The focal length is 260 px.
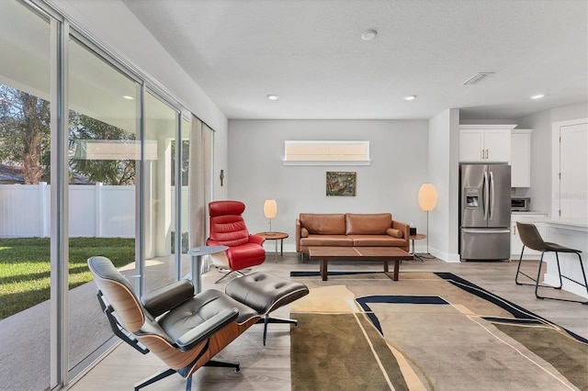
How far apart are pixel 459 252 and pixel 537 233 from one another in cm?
178

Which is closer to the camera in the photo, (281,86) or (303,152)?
(281,86)

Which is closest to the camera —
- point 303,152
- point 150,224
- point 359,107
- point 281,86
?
point 150,224

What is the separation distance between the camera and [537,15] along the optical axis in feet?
7.25

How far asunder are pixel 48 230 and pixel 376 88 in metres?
3.90

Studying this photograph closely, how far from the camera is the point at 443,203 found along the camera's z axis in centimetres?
492

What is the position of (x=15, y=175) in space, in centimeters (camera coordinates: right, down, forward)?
(-160, -11, 151)

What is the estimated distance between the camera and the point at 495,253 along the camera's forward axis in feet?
15.4

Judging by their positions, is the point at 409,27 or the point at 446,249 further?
the point at 446,249

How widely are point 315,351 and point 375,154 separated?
4309 mm

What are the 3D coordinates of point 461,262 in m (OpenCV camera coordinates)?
(2.98, 1.20, 4.69)

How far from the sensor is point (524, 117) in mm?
5332

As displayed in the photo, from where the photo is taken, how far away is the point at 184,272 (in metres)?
3.74

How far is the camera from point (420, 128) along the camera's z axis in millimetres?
5488

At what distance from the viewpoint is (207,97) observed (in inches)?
163

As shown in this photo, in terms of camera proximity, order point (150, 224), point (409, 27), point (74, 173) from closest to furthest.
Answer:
point (74, 173) < point (409, 27) < point (150, 224)

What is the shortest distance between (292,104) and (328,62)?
1543 mm

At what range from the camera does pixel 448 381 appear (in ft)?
5.69

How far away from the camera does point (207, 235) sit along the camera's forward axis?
425cm

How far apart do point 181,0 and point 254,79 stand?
1492 millimetres

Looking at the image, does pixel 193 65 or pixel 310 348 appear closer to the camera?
pixel 310 348

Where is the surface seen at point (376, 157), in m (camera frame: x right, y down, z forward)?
(1.71, -0.79, 5.50)

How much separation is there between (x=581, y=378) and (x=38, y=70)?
13.3 ft
